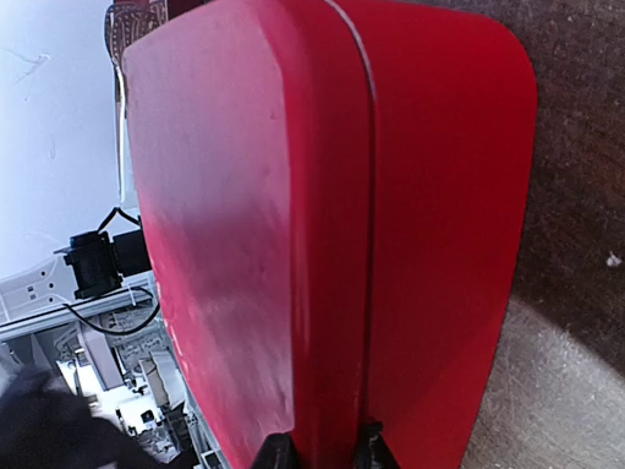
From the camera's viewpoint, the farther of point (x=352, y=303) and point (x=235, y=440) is point (x=235, y=440).
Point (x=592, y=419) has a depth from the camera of 8.8 cm.
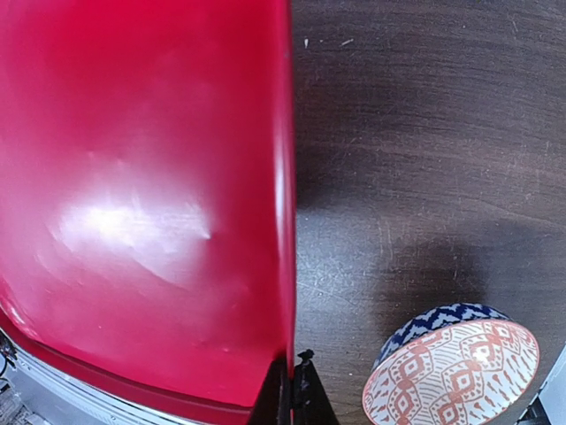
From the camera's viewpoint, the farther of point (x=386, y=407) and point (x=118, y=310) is point (x=386, y=407).
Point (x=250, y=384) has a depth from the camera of 10.7 cm.
